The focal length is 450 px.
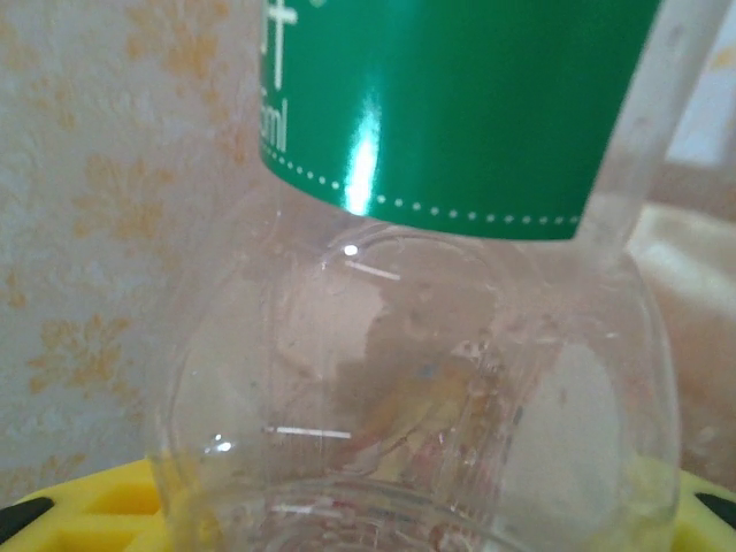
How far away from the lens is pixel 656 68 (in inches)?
8.13

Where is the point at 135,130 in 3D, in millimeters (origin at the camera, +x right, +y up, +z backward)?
(-118, 76, -234)

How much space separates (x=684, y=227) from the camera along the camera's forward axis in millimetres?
195

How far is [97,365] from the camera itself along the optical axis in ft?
0.881

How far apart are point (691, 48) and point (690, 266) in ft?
0.310

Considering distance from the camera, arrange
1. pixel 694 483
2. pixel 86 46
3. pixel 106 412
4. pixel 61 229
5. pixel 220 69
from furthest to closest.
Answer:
pixel 106 412
pixel 220 69
pixel 61 229
pixel 86 46
pixel 694 483

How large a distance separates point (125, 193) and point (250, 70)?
100 millimetres

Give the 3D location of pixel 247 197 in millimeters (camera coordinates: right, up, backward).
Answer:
(-75, 52, -295)

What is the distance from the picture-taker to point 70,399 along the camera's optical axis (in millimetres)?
265

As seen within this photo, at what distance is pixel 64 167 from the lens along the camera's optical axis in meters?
0.219

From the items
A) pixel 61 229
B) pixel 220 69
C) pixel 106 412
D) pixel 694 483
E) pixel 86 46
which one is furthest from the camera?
pixel 106 412

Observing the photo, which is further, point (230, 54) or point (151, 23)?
point (230, 54)

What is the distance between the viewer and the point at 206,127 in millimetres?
259

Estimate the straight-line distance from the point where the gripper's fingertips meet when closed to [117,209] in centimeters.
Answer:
21.3

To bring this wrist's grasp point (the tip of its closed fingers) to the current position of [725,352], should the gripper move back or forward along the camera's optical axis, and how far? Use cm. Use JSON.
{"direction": "forward", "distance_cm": 10.9}

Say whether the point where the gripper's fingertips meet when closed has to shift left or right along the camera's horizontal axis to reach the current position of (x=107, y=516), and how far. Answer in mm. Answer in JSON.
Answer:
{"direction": "left", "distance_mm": 35}

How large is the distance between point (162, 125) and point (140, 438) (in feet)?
0.687

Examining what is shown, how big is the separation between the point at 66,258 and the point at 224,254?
0.090 meters

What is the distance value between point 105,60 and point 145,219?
0.082 metres

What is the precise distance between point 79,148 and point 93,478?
201mm

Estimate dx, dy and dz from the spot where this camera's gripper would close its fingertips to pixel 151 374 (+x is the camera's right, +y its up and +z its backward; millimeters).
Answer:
(-140, -29, -202)

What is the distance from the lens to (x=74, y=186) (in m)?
0.225

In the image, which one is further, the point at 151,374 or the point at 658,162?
the point at 151,374

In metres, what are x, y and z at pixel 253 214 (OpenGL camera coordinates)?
(-0.073, 0.042, -0.301)

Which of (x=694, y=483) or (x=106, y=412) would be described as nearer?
(x=694, y=483)

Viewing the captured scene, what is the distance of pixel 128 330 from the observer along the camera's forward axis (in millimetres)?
274

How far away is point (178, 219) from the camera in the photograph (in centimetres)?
26.9
